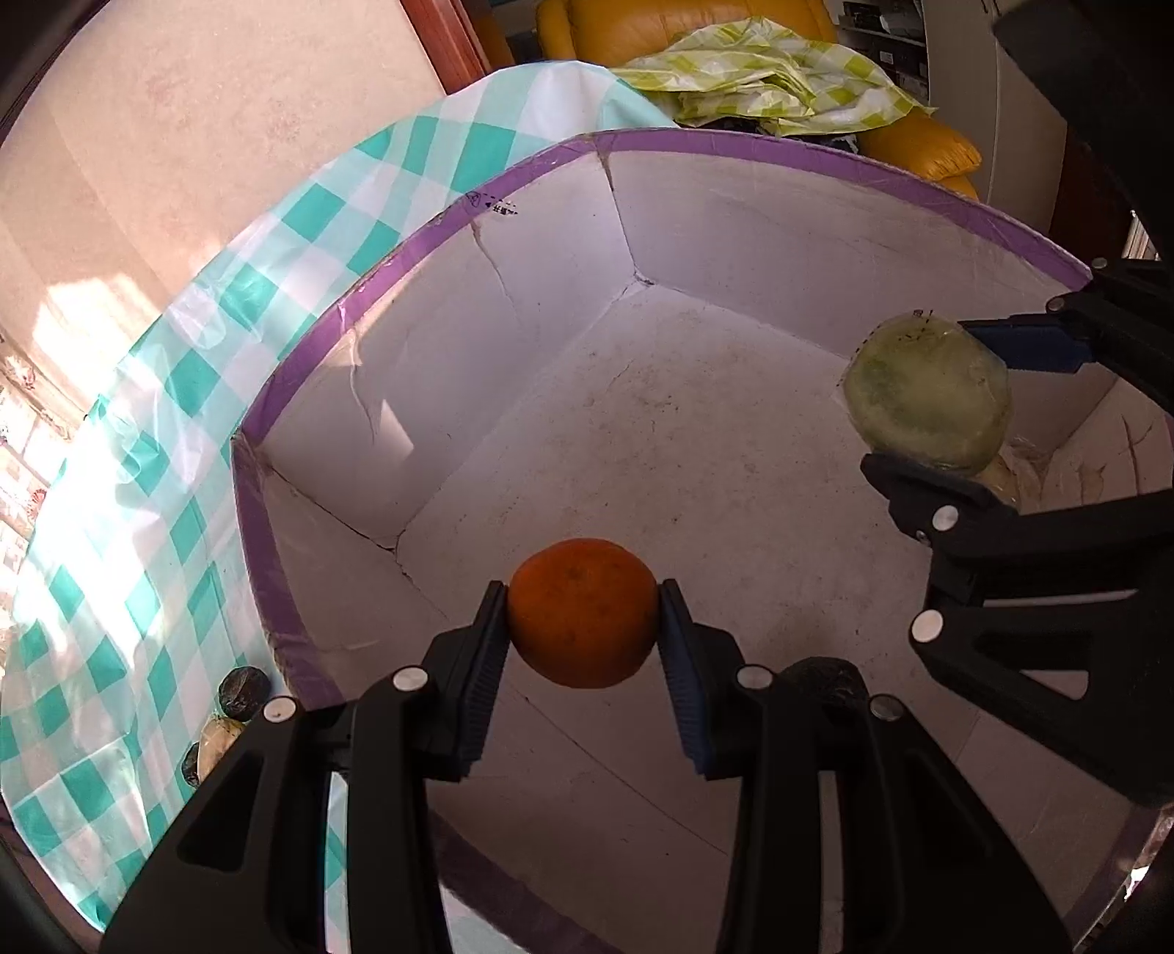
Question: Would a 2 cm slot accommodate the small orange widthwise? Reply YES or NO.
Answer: NO

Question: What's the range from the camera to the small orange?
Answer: Approximately 10 cm

